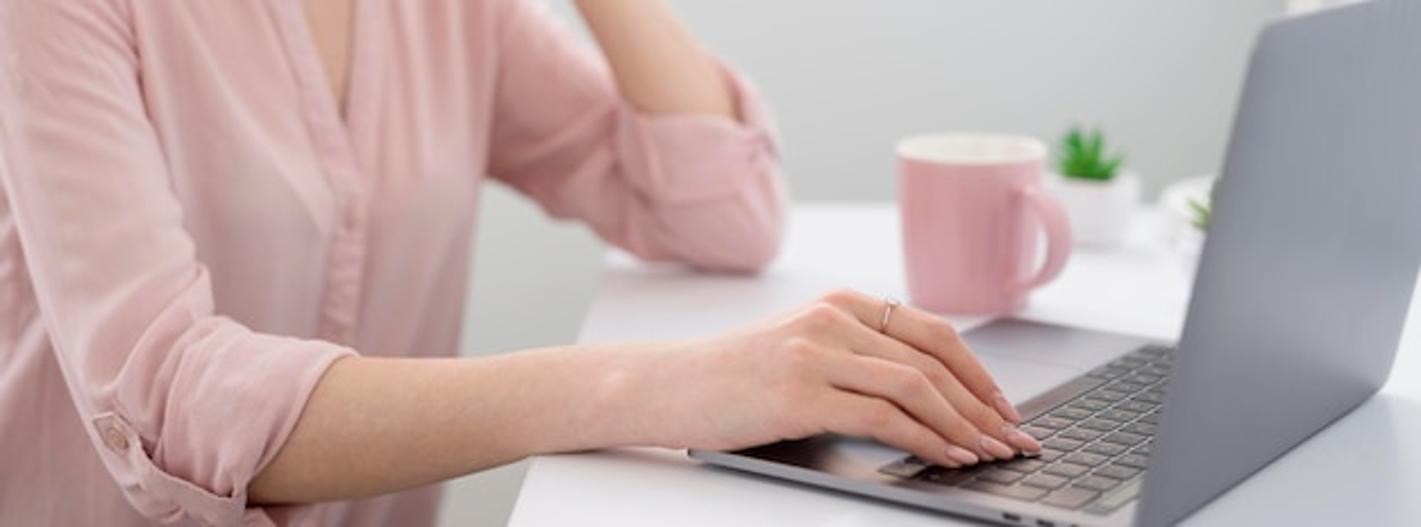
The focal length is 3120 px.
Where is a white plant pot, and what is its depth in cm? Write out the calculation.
Location: (1099, 207)
Endpoints: (1061, 203), (1138, 207)
Apparent size = sqrt((1138 - 1061)**2 + (207 - 203)**2) = 77 px
Real size ~ 5.0 cm
Depth = focal length * real size / apparent size = 3120 * 5.0 / 77 = 202.6 cm
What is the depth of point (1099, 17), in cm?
255.2
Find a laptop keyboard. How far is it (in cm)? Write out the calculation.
Location: (1077, 441)
Endpoints: (881, 471), (1163, 398)
Apparent size = sqrt((1163 - 881)**2 + (471 - 398)**2) = 291 px
Real size ~ 14.0 cm
Depth = focal length * real size / apparent size = 3120 * 14.0 / 291 = 150.1 cm
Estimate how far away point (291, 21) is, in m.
1.812
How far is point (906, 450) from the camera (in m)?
1.491
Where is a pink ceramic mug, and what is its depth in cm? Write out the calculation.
Location: (977, 221)
Endpoints: (956, 135), (999, 312)
Apparent size = sqrt((999 - 956)**2 + (312 - 135)**2) = 182 px
Real size ~ 10.7 cm
Depth = focal length * real size / apparent size = 3120 * 10.7 / 182 = 183.4 cm
